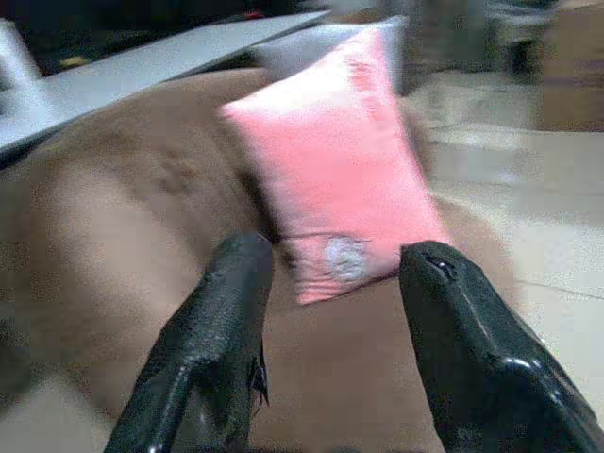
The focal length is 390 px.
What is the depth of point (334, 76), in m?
0.61
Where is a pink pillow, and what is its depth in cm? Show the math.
Pixel: (340, 171)
Edges: (301, 72), (381, 276)
Size in the image = √((381 - 301)² + (276 - 72)²) = 219 px
Actual size ≈ 36.4 cm
Depth = focal length · actual size / size in the image = 390 · 36.4 / 219 = 64.8 cm
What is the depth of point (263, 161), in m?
0.62
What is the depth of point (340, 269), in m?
0.62
